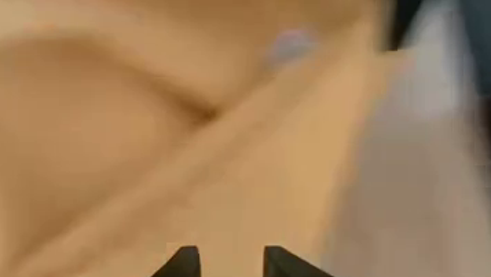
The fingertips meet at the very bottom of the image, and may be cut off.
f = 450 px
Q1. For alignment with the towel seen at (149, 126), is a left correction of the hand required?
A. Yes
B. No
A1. A

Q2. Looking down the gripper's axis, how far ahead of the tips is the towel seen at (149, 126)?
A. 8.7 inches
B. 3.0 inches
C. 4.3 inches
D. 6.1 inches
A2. C

